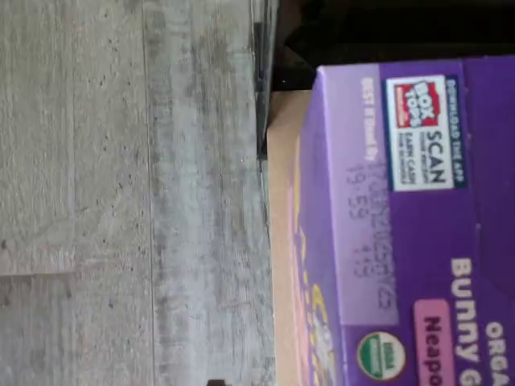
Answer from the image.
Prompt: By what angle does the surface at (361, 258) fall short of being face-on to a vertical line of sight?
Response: 11 degrees

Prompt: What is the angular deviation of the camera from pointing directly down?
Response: 7 degrees

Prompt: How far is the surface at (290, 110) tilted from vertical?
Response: 88 degrees

